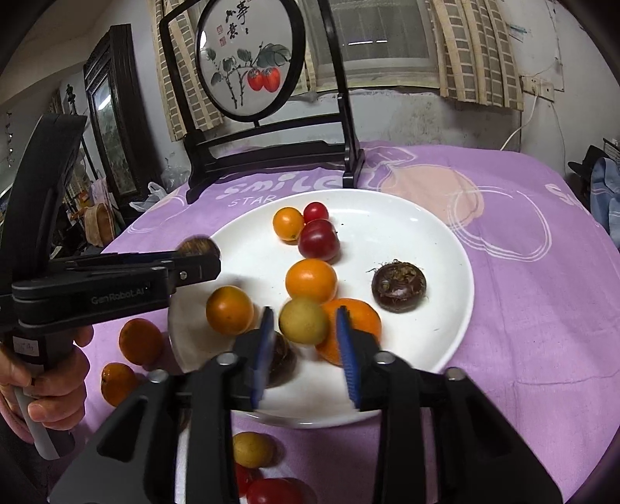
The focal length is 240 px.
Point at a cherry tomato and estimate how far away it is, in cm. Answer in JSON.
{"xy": [316, 212], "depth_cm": 25.5}
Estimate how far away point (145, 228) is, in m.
0.390
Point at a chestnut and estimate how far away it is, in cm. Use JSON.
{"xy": [198, 247], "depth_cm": 16.5}
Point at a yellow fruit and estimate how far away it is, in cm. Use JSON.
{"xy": [252, 450], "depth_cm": 9.5}
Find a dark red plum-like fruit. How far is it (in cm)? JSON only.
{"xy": [319, 239], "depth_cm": 20.7}
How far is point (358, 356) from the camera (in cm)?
8.1
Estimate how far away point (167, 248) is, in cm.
31.9
